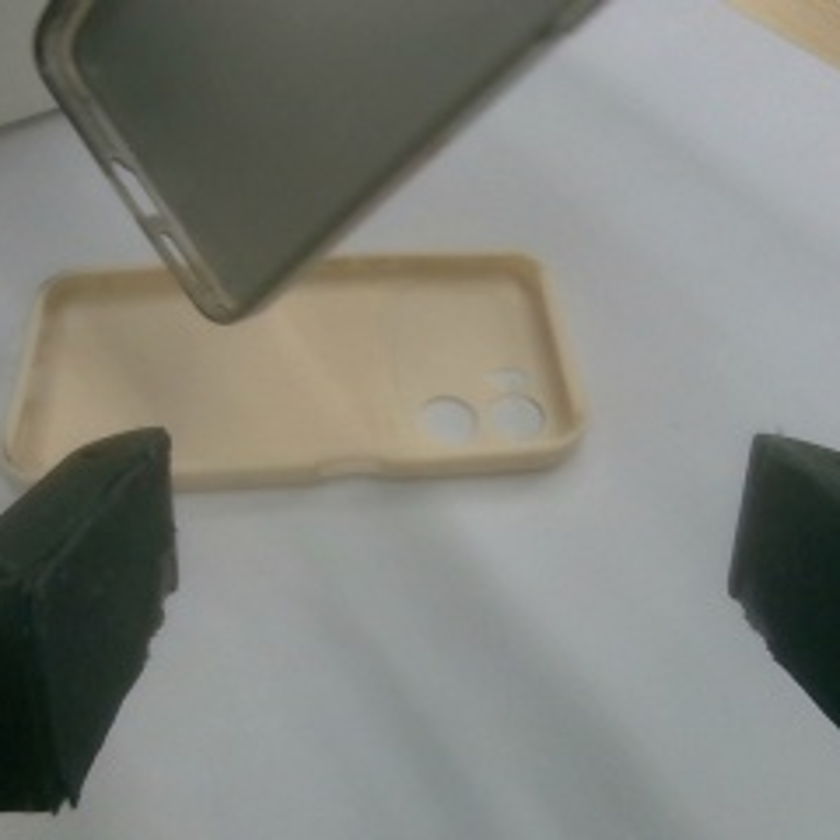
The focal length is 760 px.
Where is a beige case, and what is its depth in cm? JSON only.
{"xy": [292, 376], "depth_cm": 23.9}
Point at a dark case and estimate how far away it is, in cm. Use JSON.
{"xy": [292, 120], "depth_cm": 15.1}
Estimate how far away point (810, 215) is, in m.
0.28
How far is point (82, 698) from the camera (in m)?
0.07
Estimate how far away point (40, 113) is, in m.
0.30
